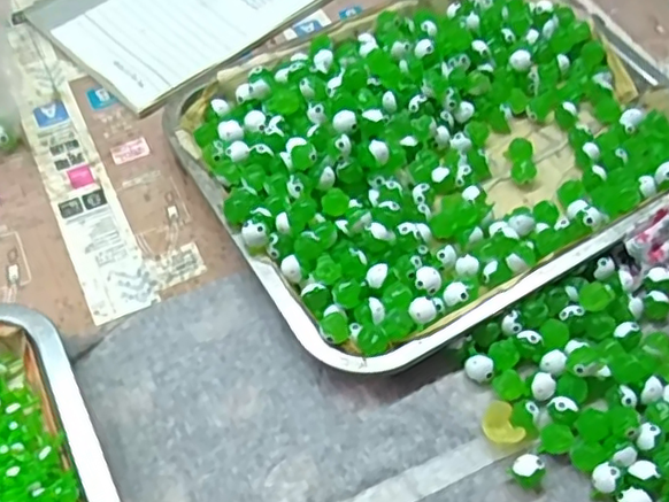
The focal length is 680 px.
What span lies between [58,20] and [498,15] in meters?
0.310

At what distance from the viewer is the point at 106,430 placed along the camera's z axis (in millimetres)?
346

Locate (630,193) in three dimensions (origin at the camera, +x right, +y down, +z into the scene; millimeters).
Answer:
(172, -33, 392)

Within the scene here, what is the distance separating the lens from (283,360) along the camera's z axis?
366 millimetres

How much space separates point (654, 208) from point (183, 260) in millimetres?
272

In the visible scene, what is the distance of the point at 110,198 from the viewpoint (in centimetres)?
43.2

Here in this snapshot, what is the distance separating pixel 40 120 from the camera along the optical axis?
1.544 feet

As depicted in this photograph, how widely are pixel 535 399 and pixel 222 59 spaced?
314 millimetres

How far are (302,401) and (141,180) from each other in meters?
0.182

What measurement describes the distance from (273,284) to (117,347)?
90 millimetres

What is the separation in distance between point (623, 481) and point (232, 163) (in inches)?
10.65

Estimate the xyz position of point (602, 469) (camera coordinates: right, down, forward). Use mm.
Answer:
(128, 104, 315)

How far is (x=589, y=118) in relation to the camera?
0.458 metres

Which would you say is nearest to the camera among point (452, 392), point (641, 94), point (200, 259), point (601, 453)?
point (601, 453)

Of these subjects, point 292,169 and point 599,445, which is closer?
point 599,445

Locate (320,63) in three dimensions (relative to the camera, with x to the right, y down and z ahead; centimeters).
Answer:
(-0.9, -12.1, 45.7)

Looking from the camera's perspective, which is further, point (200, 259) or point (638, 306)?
point (200, 259)

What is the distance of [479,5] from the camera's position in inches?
19.80

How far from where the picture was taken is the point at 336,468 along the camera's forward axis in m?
0.330

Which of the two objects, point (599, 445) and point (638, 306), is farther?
point (638, 306)

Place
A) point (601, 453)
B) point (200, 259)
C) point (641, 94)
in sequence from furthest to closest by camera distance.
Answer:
point (641, 94) → point (200, 259) → point (601, 453)

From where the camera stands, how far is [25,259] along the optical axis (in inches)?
16.07

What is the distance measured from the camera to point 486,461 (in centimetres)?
33.0
